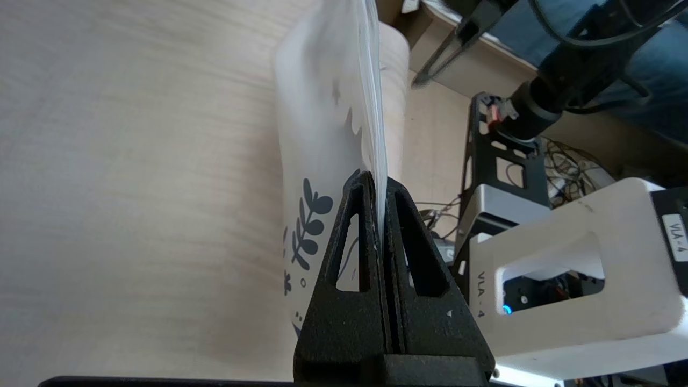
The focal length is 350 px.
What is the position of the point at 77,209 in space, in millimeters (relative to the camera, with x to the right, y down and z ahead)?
(-151, 6, 195)

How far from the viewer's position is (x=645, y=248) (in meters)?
0.284

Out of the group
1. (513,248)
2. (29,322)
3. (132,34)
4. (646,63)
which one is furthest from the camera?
(646,63)

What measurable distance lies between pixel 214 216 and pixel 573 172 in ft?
6.151

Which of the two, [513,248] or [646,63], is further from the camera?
[646,63]

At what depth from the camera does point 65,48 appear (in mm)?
235

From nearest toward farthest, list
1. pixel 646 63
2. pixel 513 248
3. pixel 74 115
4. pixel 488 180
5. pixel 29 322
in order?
pixel 29 322 < pixel 74 115 < pixel 513 248 < pixel 488 180 < pixel 646 63

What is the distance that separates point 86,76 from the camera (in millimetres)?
232

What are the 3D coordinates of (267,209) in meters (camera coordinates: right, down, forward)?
(-0.052, 0.007, 0.238)

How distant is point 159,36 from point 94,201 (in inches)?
5.62

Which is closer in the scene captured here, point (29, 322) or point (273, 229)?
point (29, 322)

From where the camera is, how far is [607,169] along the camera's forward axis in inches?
70.22

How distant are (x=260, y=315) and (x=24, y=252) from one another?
12.4 centimetres

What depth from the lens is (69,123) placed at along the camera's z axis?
21.4 cm

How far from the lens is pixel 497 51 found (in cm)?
135.7

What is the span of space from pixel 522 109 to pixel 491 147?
0.254ft

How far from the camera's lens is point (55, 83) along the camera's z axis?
222 millimetres

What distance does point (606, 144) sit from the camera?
1692 millimetres

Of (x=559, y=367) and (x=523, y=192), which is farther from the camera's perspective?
(x=523, y=192)

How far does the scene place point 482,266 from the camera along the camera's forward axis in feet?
1.574

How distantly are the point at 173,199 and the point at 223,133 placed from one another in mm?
62

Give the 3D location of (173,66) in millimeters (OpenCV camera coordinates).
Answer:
(-128, -99, 260)

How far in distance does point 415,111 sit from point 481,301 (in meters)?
1.129
